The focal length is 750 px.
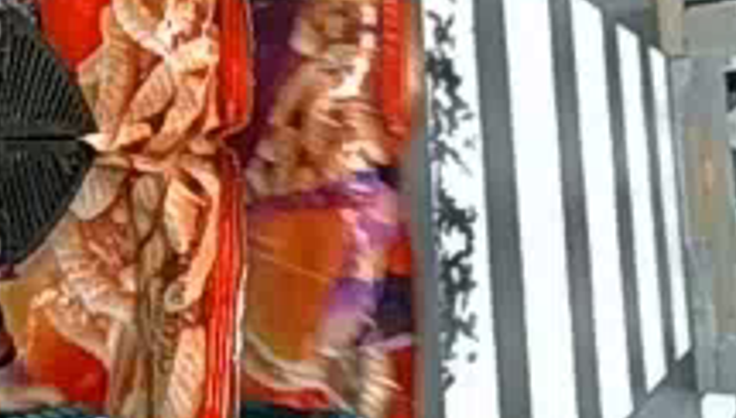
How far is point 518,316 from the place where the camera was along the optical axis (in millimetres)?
2924

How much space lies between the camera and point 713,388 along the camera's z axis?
598.3cm

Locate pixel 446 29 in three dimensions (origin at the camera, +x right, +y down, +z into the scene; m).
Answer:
(0.266, -0.618, 2.523)

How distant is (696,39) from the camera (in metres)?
5.970

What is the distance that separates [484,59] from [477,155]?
379 millimetres

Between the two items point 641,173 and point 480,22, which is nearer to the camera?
point 480,22

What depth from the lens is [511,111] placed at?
9.833 feet

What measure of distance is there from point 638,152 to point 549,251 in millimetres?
1905

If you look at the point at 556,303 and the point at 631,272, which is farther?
the point at 631,272

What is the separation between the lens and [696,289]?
6.041 m

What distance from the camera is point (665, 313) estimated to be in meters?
5.122

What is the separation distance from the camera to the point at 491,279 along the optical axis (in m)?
2.734

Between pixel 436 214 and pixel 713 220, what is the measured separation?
4.994 meters

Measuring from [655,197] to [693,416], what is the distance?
1728 millimetres

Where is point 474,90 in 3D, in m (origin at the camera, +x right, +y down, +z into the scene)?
(0.377, -0.429, 2.682)

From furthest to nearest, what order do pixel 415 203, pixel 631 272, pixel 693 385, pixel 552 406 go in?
pixel 693 385 → pixel 631 272 → pixel 552 406 → pixel 415 203

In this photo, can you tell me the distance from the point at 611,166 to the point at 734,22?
2.580 meters

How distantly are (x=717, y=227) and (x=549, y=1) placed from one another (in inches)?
156.10

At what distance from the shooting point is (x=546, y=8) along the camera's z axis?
343.4cm

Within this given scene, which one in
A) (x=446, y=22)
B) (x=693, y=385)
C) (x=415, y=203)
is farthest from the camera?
(x=693, y=385)

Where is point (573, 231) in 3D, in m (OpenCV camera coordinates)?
(0.956, 0.097, 3.590)

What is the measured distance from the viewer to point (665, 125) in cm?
559.6
